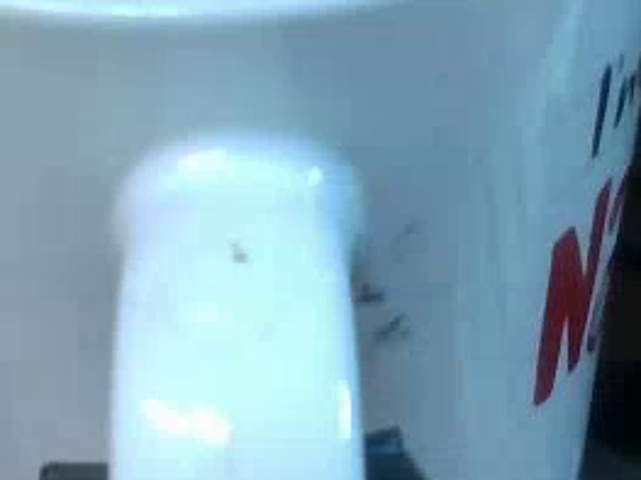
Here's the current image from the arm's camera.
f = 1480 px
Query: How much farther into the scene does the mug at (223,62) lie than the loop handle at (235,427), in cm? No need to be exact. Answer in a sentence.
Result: Subtracting the depth of the loop handle at (235,427) from that of the mug at (223,62) gives 2 centimetres.
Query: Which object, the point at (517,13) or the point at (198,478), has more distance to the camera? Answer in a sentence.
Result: Looking at the point at (517,13) and the point at (198,478), the one further back is the point at (517,13).
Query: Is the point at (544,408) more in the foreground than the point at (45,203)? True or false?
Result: False
